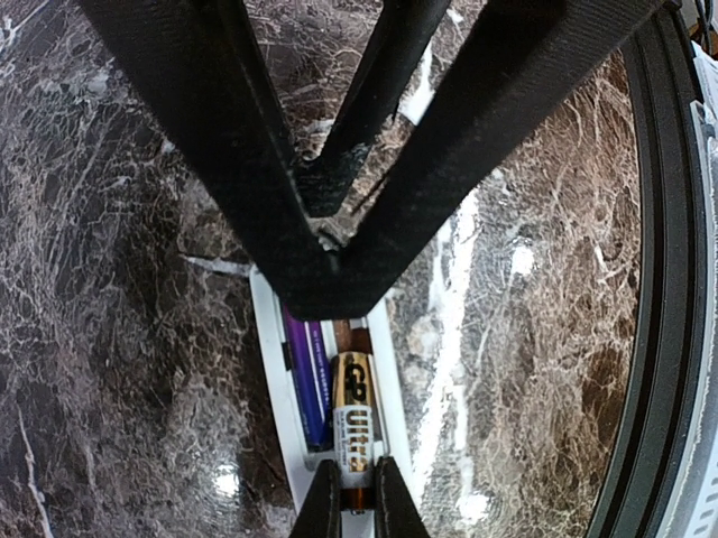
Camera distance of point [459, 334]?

That's 12.5cm.

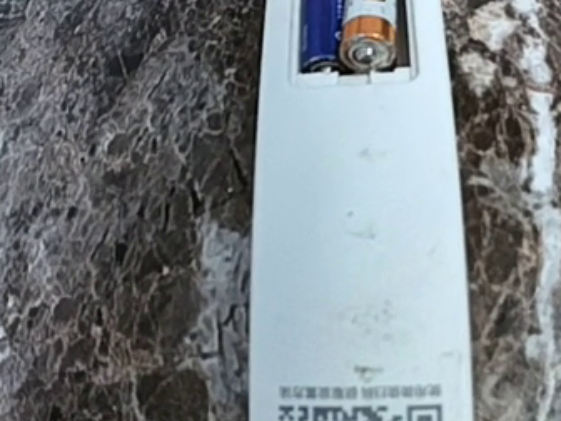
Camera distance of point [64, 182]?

That's 13.3cm.

